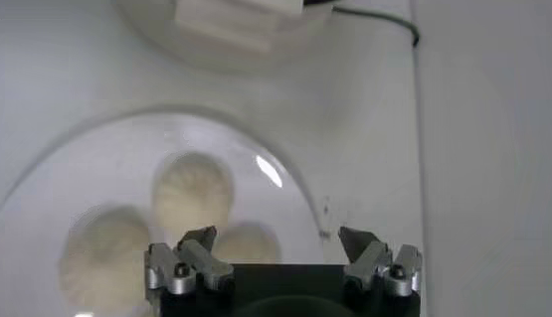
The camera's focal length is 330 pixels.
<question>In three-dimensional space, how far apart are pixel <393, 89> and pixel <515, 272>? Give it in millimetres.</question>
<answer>Estimated: 259 mm.</answer>
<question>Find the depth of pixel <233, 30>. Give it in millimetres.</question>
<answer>Maybe 337 mm.</answer>
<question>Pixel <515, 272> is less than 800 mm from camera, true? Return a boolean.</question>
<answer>true</answer>
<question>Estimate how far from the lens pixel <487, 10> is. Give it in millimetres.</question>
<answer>Roughly 414 mm from the viewpoint.</answer>
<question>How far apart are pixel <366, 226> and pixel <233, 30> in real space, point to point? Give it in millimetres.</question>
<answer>My estimate is 278 mm.</answer>
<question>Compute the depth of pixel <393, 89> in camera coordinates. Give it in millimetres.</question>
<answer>That's 466 mm.</answer>
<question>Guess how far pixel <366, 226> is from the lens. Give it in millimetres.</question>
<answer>Roughly 415 mm from the viewpoint.</answer>
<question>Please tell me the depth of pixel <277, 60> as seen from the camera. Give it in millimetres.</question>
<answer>Its depth is about 415 mm.</answer>
